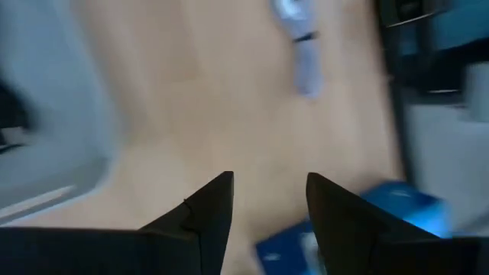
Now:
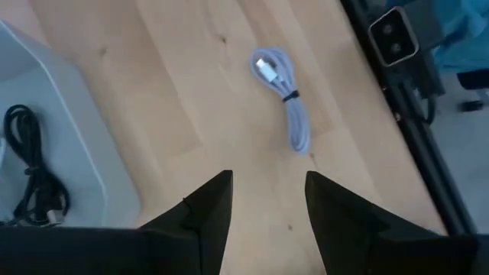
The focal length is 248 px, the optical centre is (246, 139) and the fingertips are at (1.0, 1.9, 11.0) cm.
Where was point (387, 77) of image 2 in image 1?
[388, 38]
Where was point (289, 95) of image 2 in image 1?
[303, 37]
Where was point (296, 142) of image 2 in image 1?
[301, 85]
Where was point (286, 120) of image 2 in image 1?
[295, 61]
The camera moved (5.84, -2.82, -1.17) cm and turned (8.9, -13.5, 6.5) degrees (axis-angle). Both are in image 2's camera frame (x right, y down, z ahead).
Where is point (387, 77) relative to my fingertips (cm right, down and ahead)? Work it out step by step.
Same point in image 1: (388, 38)
Lens distortion: small
Corrected for the turn = (388, 38) rotated by (-8.9, 13.5, -6.5) degrees = (454, 47)
Shift in x = 454 - 387 = 67 px
Pixels from centre = 454 - 246 = 208 px
Depth = (focal length * move right - pixels from centre * move ahead) / shift = (248 * 5.84 - 208 * (-1.17)) / 67 = (1448.32 - (-243.36)) / 67 = 1691.68 / 67 = 25.2 cm
Right of the camera: about 14.5 cm
Down from the camera: about -6.4 cm
From the fingertips = (right, down, depth) - fingertips = (14.5, -6.4, 25.2) - (1.0, 1.9, 11.0) = (13.5, -8.3, 14.2) cm
Is that point where the fingertips would close? no
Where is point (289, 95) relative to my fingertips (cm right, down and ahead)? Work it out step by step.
Same point in image 1: (303, 37)
Lens distortion: small
Corrected for the turn = (303, 37) rotated by (-8.9, 13.5, -6.5) degrees = (354, 64)
Shift in x = 354 - 289 = 65 px
Pixels from centre = 354 - 246 = 108 px
Depth = (focal length * move right - pixels from centre * move ahead) / shift = (248 * 5.84 - 108 * (-1.17)) / 65 = (1448.32 - (-126.36)) / 65 = 1574.68 / 65 = 24.2 cm
Right of the camera = (x - centre x) * depth / focal length = (289 - 246) * 24.2 / 248 = 4.2 cm
Down from the camera = (y - centre y) * depth / focal length = (95 - 139) * 24.2 / 248 = -4.3 cm
From the fingertips = (right, down, depth) - fingertips = (4.2, -4.3, 24.2) - (1.0, 1.9, 11.0) = (3.2, -6.2, 13.2) cm
Is that point where the fingertips would close? no
